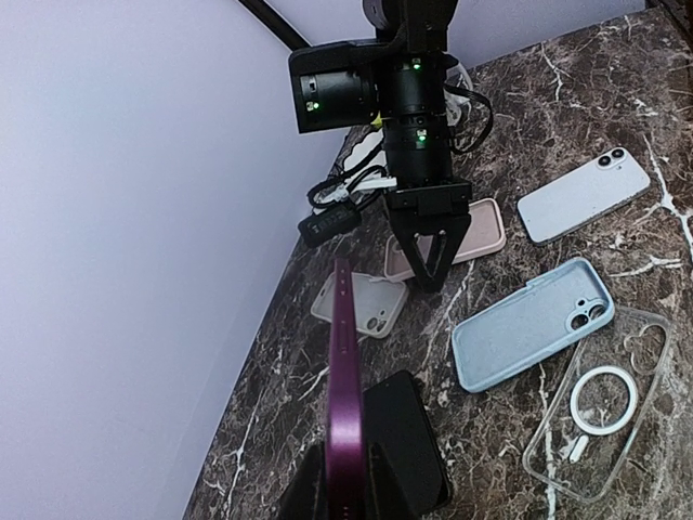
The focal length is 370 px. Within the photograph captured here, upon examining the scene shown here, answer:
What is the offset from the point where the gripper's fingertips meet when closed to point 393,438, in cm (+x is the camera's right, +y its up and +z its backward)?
(5.1, -11.5, -23.5)

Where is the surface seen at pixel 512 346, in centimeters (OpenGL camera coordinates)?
(15.5, -7.5, -29.9)

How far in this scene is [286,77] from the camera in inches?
30.34

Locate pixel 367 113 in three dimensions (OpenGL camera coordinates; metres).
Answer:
(0.023, 0.114, -0.270)

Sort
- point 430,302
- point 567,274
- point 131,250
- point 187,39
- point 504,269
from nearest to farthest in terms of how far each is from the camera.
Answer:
point 567,274
point 504,269
point 430,302
point 131,250
point 187,39

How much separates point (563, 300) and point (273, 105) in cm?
67.4

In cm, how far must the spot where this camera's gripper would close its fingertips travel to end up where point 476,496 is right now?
23.5

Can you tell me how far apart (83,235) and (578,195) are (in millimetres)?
649

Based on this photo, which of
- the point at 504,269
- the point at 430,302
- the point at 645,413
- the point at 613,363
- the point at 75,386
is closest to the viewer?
the point at 645,413

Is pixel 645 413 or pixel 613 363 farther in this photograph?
pixel 613 363

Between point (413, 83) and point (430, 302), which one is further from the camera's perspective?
point (430, 302)

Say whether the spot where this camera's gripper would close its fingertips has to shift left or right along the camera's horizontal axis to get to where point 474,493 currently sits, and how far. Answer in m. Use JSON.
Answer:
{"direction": "right", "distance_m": 0.110}

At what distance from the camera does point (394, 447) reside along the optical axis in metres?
0.32

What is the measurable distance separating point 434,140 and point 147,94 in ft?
1.75

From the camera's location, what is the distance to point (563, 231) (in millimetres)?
321

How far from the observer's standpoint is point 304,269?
62.8cm

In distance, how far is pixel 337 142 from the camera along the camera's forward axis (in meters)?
0.85

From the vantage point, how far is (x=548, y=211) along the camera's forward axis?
34.4 centimetres

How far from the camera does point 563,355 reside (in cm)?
26.6

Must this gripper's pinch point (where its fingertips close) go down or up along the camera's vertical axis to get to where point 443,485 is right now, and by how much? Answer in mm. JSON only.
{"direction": "down", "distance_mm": 136}

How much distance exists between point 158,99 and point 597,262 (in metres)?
0.69

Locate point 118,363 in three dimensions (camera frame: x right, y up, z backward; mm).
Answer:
(-333, -155, -484)

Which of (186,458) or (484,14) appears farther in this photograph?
(484,14)

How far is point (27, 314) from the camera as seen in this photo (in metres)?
0.40

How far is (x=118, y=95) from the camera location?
20.30 inches

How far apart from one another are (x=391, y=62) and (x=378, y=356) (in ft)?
1.00

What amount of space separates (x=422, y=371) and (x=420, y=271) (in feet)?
0.38
